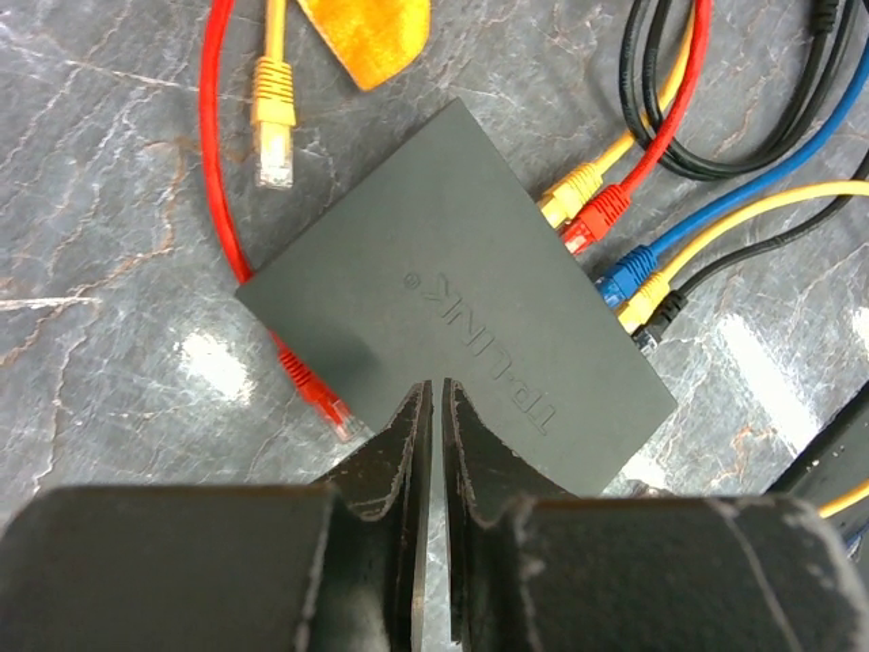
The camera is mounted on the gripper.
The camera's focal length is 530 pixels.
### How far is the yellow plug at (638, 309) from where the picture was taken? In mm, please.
227 millimetres

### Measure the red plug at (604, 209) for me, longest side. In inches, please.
1.3 inches

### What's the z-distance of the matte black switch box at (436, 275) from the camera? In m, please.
0.191 metres

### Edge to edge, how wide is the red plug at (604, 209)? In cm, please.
1.4 centimetres

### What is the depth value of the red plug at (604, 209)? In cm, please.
21.2 centimetres

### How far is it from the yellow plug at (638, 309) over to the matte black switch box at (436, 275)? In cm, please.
9.4 centimetres

